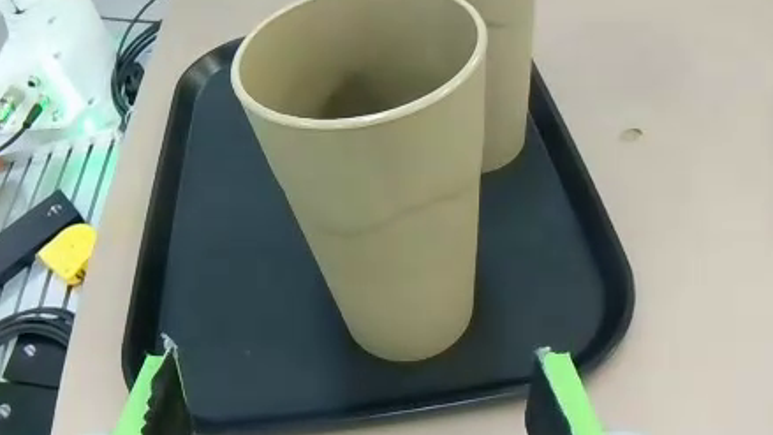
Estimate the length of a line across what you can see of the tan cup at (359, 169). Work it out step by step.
Real size ≈ 7.2 cm
Opposite edges: (269, 166), (477, 174)
Apparent size = √((477 - 269)² + (174 - 166)²) = 208 px
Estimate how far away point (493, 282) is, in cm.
31.9
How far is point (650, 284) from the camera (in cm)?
30.3
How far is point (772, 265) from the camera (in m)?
0.29
